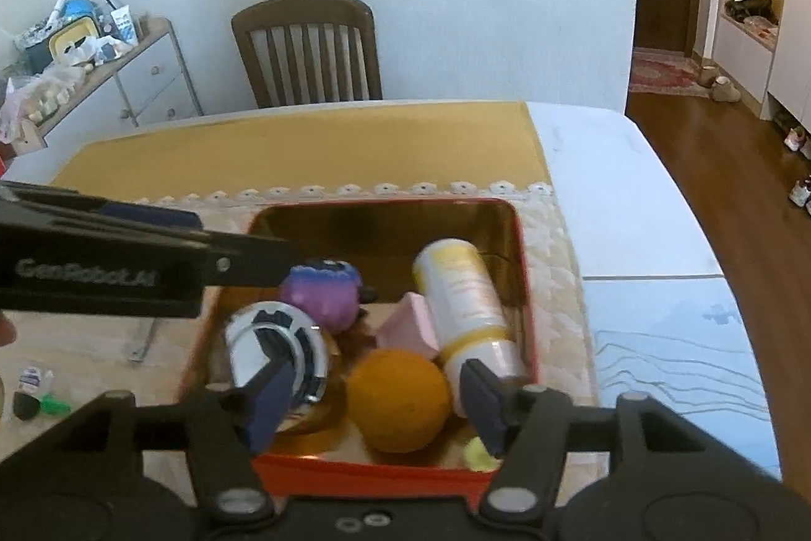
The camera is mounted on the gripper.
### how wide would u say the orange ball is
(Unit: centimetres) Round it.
That'd be about 5 centimeters.

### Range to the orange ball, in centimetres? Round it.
The camera is 21 centimeters from the orange ball.

